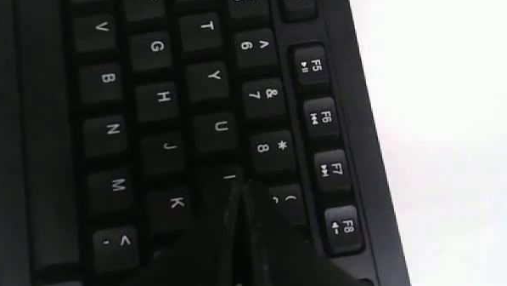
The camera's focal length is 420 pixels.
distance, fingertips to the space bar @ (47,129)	0.078 m.
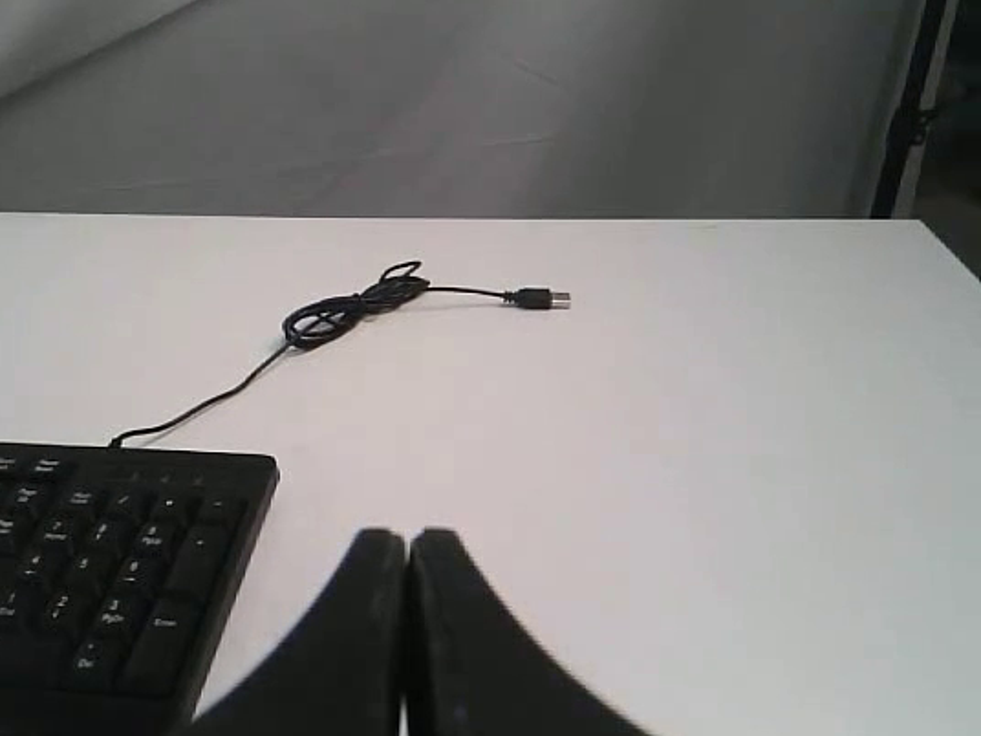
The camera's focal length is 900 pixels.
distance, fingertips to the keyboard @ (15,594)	0.250 m.
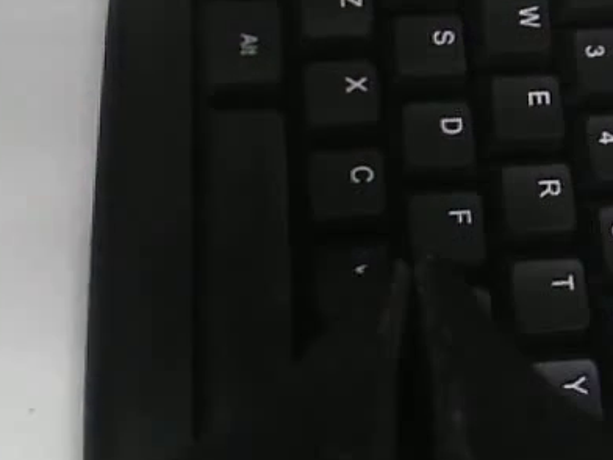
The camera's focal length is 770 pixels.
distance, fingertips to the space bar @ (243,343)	0.039 m.
